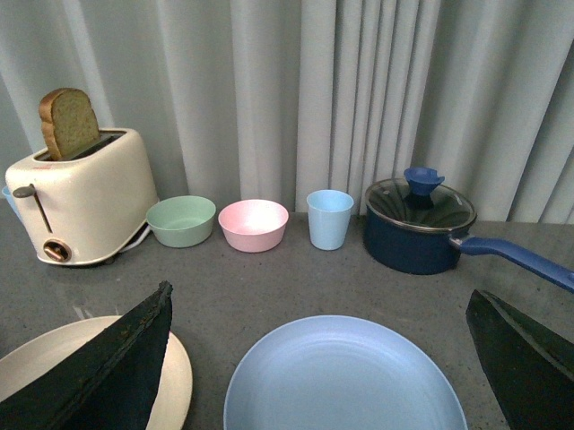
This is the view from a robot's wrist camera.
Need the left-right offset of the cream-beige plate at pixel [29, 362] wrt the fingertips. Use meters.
Left by 0.284 m
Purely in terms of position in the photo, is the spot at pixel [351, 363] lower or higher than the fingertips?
Lower
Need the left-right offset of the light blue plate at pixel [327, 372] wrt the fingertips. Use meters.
Right by 0.036 m
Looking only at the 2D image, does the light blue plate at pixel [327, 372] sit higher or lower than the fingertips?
Lower
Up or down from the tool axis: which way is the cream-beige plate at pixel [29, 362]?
Down
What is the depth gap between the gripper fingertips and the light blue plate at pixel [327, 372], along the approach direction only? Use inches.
~7.0 in
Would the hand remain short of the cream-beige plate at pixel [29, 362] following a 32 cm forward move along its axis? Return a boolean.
False
